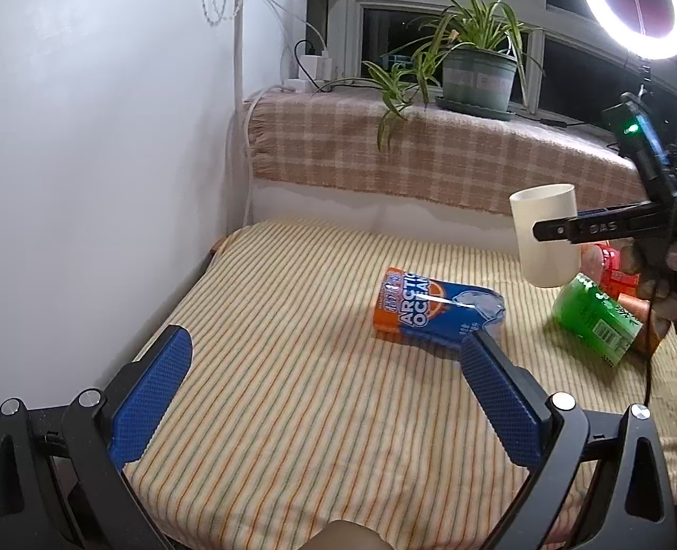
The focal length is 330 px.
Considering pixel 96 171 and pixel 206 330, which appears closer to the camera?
pixel 96 171

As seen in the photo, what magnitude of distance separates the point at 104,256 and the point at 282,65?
49.9 cm

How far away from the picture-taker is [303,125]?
0.446 metres

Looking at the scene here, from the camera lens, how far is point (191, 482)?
185 mm

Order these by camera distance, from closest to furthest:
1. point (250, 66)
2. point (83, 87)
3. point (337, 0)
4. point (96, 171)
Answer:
1. point (83, 87)
2. point (96, 171)
3. point (250, 66)
4. point (337, 0)

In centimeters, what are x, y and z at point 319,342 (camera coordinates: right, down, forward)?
(-1.8, 6.7, 31.8)

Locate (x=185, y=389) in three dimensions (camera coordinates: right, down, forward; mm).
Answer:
(-132, 105, 253)

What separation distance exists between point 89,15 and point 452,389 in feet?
1.583

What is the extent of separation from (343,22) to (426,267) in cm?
96.3

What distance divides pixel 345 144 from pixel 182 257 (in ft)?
0.941

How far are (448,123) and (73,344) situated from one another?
53.4 cm

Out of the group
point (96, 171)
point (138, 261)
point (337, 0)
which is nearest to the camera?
point (96, 171)

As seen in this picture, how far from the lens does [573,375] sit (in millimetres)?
276

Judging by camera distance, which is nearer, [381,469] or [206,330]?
[381,469]

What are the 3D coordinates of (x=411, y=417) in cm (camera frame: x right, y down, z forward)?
(6.1, 12.1, 25.3)

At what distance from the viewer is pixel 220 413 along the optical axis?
0.240 metres

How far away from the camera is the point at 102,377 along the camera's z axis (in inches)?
11.47

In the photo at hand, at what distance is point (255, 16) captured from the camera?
0.401m

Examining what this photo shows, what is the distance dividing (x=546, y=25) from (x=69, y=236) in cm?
138.1

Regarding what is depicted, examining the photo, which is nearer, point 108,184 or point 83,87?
point 83,87

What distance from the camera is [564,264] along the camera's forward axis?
0.265 meters

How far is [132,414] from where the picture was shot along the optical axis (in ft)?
0.221

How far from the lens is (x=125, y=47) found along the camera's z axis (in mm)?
214
